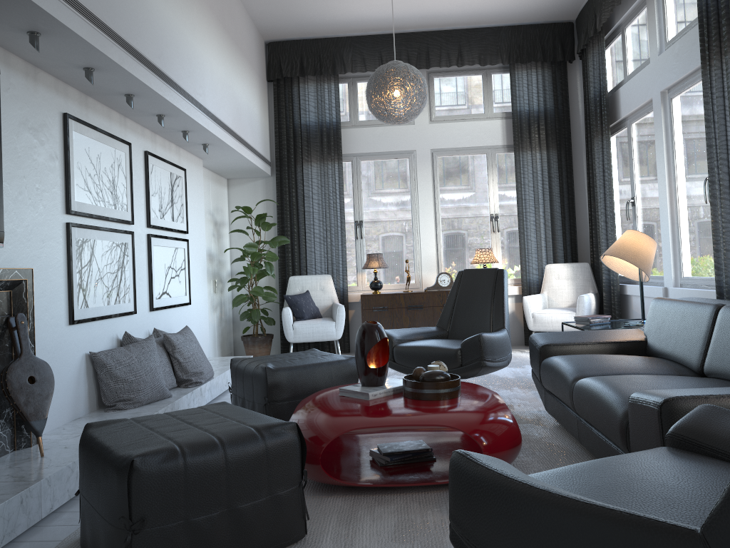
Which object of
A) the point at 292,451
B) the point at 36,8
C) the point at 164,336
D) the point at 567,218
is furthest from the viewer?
the point at 567,218

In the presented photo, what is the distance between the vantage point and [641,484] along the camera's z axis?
4.30 feet

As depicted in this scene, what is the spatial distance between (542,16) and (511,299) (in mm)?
2876

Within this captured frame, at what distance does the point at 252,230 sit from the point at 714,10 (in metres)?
4.60

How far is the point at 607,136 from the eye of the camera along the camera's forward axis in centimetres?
569

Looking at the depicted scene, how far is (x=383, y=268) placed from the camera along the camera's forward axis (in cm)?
666

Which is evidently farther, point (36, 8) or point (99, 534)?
point (36, 8)

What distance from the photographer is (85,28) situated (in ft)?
8.93

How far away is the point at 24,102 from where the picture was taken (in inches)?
115

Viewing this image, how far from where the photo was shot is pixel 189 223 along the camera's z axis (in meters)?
5.17

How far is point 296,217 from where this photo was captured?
6.59 meters

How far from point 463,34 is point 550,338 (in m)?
4.04

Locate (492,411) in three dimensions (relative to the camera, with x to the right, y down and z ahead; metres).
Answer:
(0.49, 0.63, 2.44)

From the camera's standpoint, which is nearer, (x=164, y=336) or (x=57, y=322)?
(x=57, y=322)

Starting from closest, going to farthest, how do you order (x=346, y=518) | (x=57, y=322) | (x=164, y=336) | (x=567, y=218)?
(x=346, y=518) < (x=57, y=322) < (x=164, y=336) < (x=567, y=218)

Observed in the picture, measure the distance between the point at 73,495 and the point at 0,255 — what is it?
41.2 inches

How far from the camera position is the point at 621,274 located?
4158 millimetres

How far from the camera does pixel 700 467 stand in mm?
1415

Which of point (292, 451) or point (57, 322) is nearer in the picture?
point (292, 451)

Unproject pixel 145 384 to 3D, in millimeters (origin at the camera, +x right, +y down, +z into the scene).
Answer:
(-1223, 753, 3513)

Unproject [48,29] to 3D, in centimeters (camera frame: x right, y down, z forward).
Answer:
(-130, -90, 259)

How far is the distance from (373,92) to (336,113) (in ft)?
5.33

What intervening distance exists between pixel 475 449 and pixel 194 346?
215 centimetres
